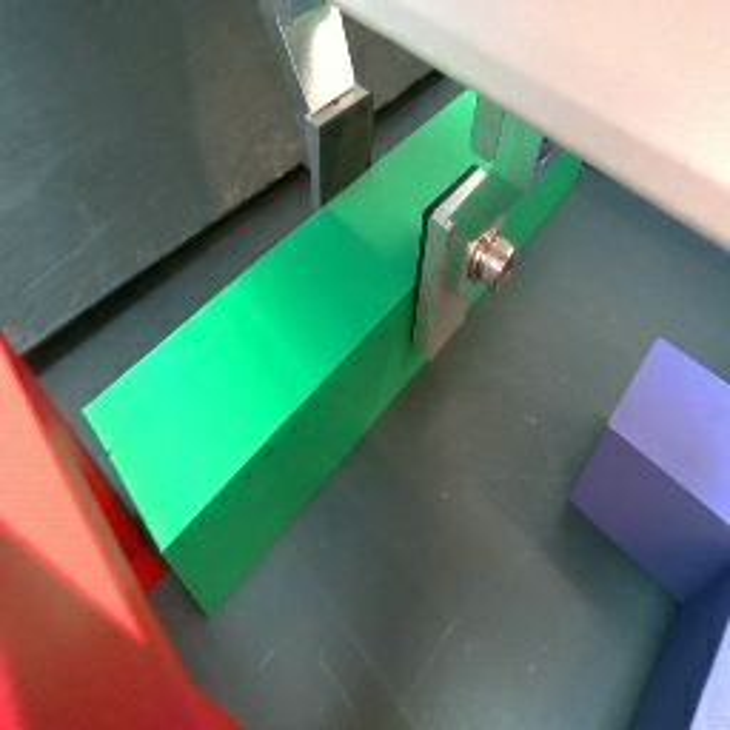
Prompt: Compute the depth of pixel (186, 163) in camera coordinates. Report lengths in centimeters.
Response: 17.6 cm

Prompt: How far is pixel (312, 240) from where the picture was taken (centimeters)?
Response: 14.9 cm

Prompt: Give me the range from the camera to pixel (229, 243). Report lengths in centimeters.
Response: 18.9 cm

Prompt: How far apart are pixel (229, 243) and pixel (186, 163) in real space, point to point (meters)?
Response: 0.028 m

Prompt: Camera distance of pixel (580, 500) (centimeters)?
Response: 12.8 cm

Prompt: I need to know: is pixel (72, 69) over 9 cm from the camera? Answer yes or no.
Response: Yes

